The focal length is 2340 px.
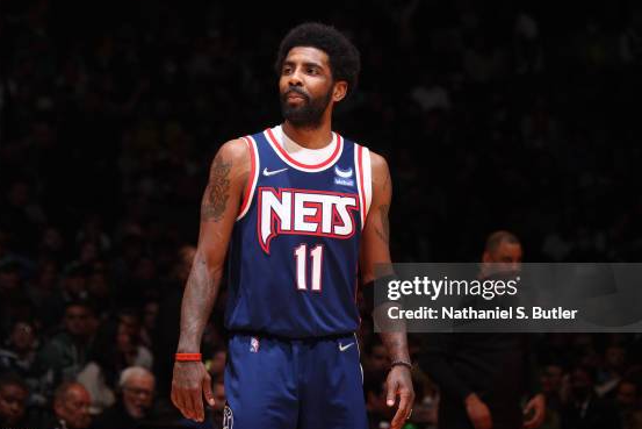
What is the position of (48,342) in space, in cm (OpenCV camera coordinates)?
(-203, 95, 1733)

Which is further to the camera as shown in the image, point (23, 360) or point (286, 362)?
point (23, 360)

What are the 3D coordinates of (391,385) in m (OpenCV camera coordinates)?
(0.25, 0.61, 8.30)

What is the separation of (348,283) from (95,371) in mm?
8691

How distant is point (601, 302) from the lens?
18.4 metres

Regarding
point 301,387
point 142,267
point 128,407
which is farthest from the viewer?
point 142,267

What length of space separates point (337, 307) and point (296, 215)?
35 cm

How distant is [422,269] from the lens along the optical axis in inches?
779

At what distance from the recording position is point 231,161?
822cm

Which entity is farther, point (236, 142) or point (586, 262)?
point (586, 262)

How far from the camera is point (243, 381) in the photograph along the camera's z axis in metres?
7.94

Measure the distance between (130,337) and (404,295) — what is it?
99.0 inches

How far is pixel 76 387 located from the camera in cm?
1466

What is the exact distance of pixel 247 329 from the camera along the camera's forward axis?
26.4ft

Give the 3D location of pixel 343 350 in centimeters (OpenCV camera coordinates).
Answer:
(8, 47, 816)

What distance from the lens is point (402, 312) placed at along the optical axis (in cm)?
859

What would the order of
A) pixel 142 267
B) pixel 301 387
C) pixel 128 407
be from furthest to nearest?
pixel 142 267 > pixel 128 407 > pixel 301 387

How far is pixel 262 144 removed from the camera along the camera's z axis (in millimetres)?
8325

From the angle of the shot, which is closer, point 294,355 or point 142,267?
point 294,355

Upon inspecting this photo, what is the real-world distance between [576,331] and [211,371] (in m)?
3.87

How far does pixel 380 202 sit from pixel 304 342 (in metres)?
0.78

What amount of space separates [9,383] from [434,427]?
3.17m

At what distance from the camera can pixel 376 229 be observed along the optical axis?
8582 millimetres
